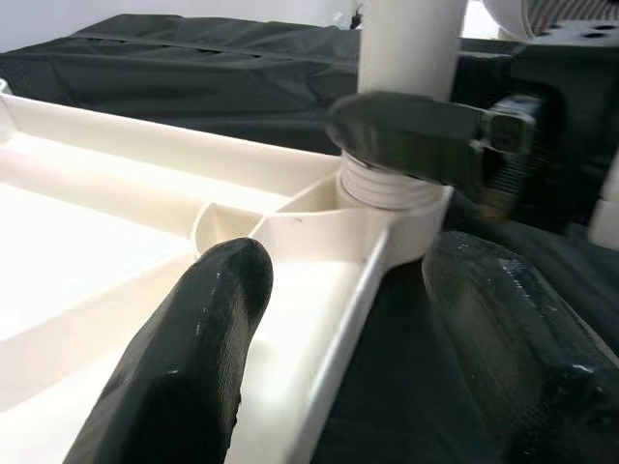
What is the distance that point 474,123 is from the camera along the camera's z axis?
114 mm

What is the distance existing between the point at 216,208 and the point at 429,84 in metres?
0.116

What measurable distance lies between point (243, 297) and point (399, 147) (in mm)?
80

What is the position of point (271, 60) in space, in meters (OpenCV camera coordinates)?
(-0.040, -0.169, 0.393)

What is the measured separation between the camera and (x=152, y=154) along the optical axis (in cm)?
24.1

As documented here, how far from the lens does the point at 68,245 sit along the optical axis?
0.204m

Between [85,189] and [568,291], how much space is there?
265mm

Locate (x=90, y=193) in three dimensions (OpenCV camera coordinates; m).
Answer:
(-0.130, -0.022, 0.231)

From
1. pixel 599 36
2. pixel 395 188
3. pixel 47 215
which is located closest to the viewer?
pixel 599 36

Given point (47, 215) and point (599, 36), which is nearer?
point (599, 36)

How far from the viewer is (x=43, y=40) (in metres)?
0.454

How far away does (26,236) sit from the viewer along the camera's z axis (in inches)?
8.23

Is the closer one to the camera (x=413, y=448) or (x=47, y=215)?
(x=413, y=448)

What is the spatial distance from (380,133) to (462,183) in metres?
0.032

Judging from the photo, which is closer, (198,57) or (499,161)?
(499,161)

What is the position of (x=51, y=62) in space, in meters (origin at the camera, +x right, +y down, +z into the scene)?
(-0.259, -0.167, 0.392)

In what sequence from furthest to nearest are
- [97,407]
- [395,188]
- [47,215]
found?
[47,215] > [395,188] > [97,407]

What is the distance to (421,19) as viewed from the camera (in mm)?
122

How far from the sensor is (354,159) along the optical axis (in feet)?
0.524

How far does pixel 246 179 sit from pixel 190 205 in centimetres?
3.5

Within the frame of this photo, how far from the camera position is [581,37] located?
0.107 m

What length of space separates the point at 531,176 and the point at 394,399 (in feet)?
0.286

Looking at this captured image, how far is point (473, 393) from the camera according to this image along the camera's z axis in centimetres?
7.7
